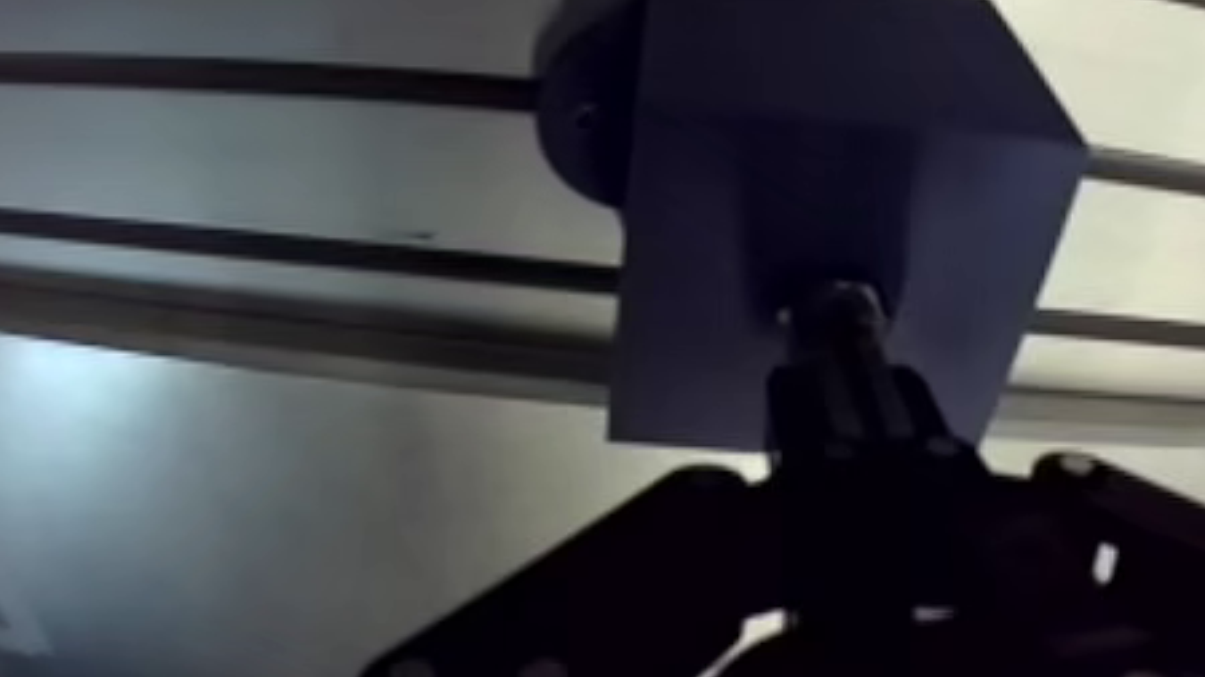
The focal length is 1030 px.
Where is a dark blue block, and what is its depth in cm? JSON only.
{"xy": [855, 145], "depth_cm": 15.8}
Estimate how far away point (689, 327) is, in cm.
17.9
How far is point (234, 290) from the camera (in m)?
0.268
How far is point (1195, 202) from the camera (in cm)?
24.1
